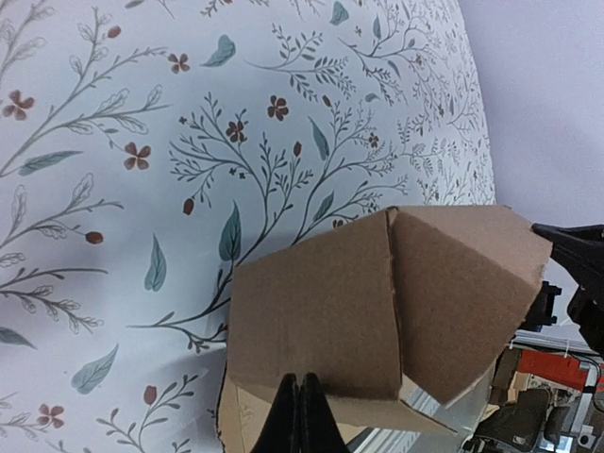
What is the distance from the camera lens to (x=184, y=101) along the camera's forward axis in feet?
0.49

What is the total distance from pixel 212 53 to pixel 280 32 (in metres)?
0.06

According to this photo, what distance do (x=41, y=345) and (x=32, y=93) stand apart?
0.360ft

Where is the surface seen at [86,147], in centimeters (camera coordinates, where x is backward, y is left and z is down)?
(-11.8, 9.4, -3.3)

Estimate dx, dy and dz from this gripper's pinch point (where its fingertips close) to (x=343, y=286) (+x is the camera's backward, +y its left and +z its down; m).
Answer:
(-0.007, -0.014, -0.032)

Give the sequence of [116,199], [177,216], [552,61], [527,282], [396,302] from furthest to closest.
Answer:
[552,61] > [177,216] > [116,199] > [396,302] > [527,282]

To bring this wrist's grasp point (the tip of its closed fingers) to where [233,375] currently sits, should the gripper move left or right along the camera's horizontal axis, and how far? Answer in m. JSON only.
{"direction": "left", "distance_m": 0.032}

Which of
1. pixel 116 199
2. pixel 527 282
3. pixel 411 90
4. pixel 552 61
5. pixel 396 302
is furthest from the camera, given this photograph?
pixel 552 61

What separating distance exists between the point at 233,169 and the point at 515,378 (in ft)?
4.13

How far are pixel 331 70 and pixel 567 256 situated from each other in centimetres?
20.5

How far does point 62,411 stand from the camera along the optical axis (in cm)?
10.5

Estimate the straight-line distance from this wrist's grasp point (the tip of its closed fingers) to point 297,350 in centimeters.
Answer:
1.6

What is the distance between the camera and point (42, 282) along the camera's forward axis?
0.11m

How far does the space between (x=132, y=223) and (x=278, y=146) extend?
0.325ft

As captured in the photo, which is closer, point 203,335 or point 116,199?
point 116,199

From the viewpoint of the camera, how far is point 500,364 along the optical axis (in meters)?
0.74

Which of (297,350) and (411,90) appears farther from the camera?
(411,90)

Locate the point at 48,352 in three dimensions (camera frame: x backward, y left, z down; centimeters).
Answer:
(-10.5, 11.1, 5.8)

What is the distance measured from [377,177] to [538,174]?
1.712 feet

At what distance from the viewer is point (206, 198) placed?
0.16 m

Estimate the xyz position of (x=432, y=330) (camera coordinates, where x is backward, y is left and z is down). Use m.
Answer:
(-0.075, -0.034, 0.028)

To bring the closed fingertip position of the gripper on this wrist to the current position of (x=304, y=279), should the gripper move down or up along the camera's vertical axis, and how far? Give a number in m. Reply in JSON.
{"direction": "up", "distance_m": 0.032}

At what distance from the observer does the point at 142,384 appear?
13.6cm

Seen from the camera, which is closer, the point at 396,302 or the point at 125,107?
the point at 396,302

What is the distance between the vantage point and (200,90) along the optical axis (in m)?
0.16

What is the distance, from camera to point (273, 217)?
19.2 cm

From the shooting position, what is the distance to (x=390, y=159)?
283 mm
